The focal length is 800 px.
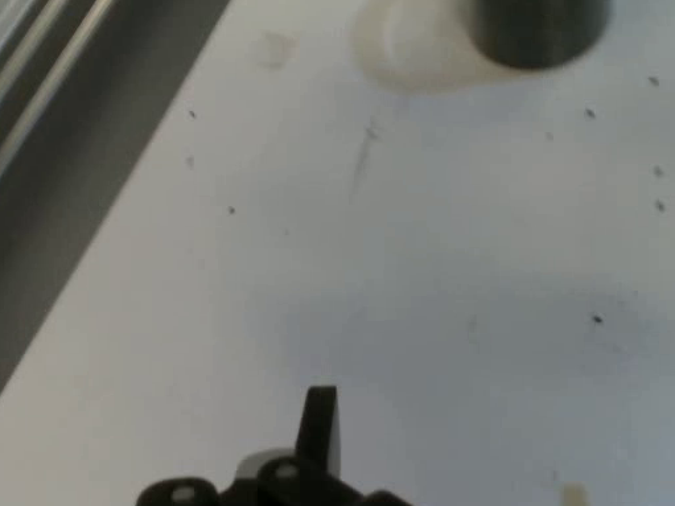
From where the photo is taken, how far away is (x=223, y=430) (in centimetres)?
32.7

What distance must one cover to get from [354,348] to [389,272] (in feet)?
0.117

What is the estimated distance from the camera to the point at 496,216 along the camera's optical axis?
1.099ft

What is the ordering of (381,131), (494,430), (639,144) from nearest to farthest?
(494,430), (639,144), (381,131)

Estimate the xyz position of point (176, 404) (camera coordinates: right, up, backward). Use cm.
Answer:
(-6.8, -6.4, -33.8)

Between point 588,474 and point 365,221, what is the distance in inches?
5.48

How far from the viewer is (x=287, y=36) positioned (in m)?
0.407

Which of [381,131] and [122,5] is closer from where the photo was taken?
[381,131]

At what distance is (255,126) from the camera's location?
1.275 feet

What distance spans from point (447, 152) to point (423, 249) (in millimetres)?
48

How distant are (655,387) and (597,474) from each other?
3.9cm

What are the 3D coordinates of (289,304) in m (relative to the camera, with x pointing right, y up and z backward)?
(-0.020, -0.022, -0.344)

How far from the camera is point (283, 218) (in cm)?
36.3

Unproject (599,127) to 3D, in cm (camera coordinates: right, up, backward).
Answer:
(11.1, 5.4, -34.0)

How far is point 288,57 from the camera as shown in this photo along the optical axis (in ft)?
1.317

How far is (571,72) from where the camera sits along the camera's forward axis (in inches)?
13.97

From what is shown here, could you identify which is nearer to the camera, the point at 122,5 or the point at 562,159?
the point at 562,159

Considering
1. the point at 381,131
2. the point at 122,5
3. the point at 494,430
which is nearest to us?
the point at 494,430

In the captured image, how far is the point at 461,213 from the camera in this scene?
340 millimetres

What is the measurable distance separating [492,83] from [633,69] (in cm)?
6.1

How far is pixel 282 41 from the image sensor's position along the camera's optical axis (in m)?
0.406

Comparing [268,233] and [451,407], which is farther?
[268,233]

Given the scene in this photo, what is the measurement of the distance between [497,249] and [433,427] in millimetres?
78
